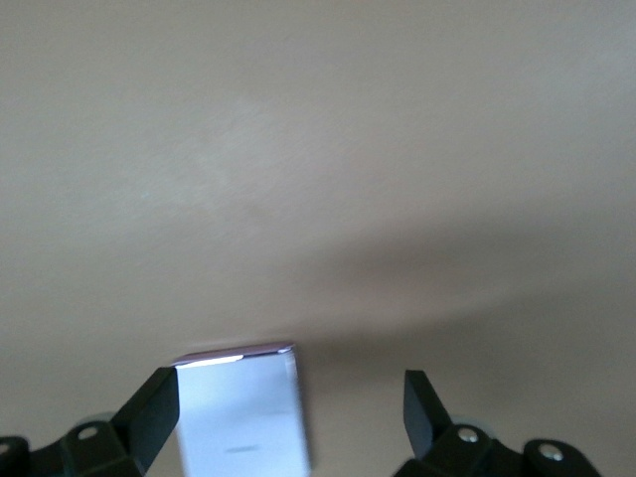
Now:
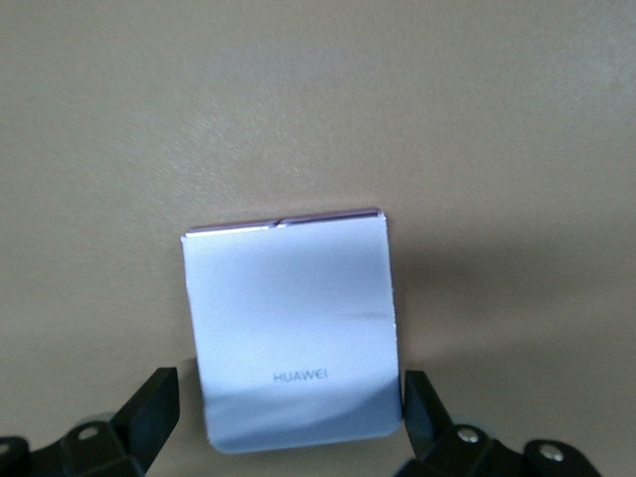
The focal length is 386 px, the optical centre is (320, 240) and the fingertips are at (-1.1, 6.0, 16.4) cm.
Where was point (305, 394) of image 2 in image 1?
[245, 461]
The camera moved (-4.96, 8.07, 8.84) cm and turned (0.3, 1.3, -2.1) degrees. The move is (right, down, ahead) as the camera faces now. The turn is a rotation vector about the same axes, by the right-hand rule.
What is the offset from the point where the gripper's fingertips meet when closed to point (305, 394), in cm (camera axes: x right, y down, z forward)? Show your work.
In image 1: (245, 461)
Lens distortion: small
Without the rotation = (245, 461) rotated by (-0.3, -1.3, 2.1) degrees = (227, 462)
Disparity in x = 227 - 305 = -78 px
Pixels from centre = 227 - 320 = -93 px
Depth = (focal length × move right - pixels from centre × move ahead) / disparity = (386 × (-4.96) - (-93) × 8.84) / (-78) = (-1914.56 - (-822.12)) / (-78) = -1092.44 / (-78) = 14.0 cm
Right of the camera = (x - centre x) × depth / focal length = (305 - 320) × 14.0 / 386 = -0.5 cm
Down from the camera = (y - centre y) × depth / focal length = (394 - 240) × 14.0 / 386 = 5.6 cm
From the fingertips = (right, down, depth) - fingertips = (-0.5, 5.6, 14.0) - (-1.1, 6.0, 16.4) = (0.6, -0.4, -2.4) cm
Would closing now pinch that exact spot? yes
